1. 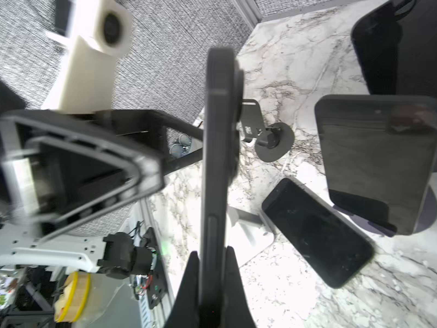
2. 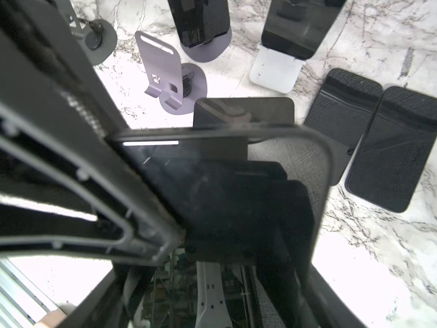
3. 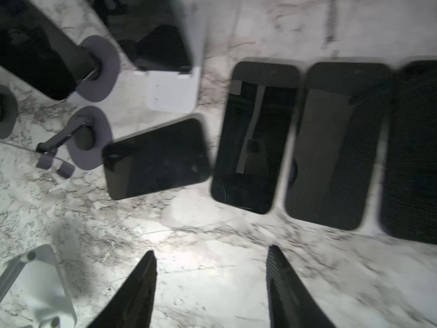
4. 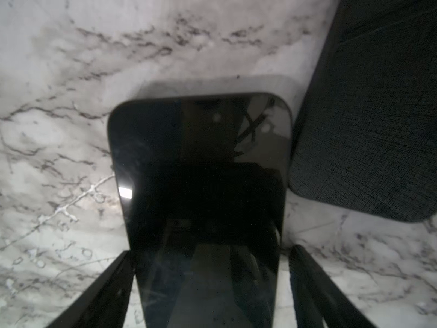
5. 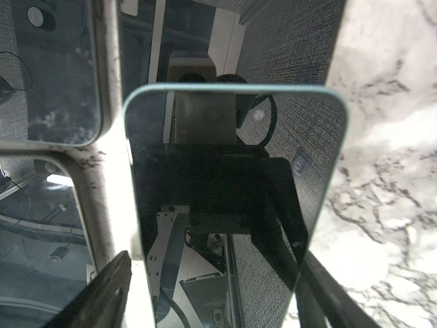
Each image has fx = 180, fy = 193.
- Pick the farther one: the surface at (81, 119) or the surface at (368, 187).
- The surface at (368, 187).
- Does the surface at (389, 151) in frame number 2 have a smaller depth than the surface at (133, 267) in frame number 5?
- No.
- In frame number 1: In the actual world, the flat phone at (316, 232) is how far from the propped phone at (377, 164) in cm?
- 15.1 cm.
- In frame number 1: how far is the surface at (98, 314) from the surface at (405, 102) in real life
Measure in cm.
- 86.2 cm.
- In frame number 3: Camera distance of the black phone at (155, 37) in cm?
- 14.6 cm.
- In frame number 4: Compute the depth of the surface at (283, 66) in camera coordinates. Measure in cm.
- 7.4 cm.
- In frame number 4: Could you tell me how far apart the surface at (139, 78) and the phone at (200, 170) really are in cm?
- 4.3 cm.
